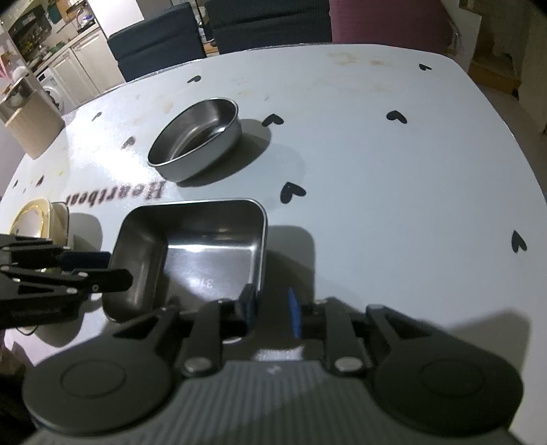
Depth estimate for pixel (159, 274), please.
about 18.3cm

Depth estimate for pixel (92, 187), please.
about 27.6cm

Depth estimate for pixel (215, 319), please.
about 7.7cm

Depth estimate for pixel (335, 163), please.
about 22.4cm

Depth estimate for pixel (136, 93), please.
about 37.8cm

